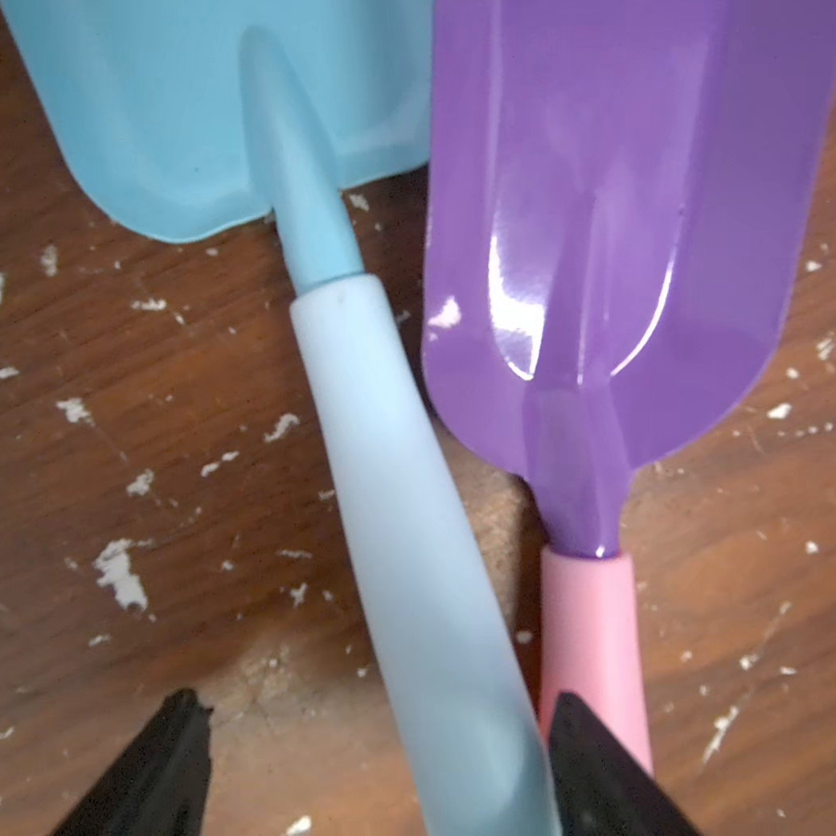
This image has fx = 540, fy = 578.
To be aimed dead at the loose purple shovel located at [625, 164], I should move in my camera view up.
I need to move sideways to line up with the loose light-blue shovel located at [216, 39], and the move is 2.8 cm to the left.
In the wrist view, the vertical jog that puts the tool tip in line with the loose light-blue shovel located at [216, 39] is 9.5 cm up.
